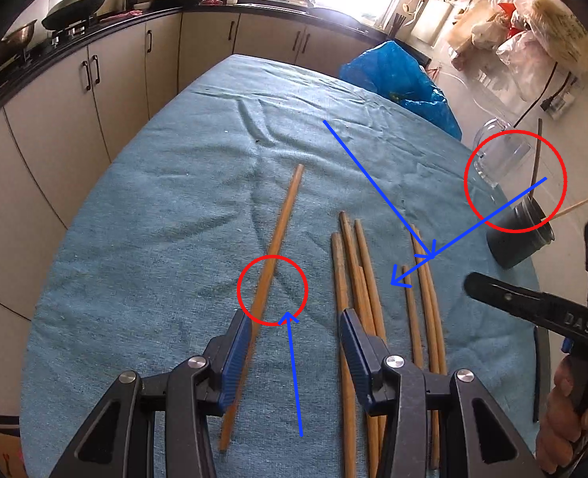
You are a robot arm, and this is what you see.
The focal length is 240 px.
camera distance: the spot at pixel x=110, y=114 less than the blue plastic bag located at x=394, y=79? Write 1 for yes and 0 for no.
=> 0
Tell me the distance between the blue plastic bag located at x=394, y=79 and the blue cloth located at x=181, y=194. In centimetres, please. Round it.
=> about 78 centimetres
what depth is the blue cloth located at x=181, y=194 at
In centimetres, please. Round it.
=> about 18 centimetres
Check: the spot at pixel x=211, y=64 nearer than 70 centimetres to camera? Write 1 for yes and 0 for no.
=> 0
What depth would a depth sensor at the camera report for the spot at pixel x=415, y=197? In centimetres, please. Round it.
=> about 27 centimetres
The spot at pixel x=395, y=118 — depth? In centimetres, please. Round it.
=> about 41 centimetres
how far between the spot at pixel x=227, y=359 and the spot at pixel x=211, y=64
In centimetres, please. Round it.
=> about 161 centimetres
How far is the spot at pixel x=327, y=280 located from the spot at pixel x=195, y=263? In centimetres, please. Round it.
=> about 10 centimetres
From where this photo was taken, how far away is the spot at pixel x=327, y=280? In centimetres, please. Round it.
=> about 18 centimetres
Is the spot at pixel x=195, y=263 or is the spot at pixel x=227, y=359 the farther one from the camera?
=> the spot at pixel x=195, y=263
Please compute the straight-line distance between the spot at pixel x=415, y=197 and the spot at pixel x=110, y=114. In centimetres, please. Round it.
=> about 117 centimetres
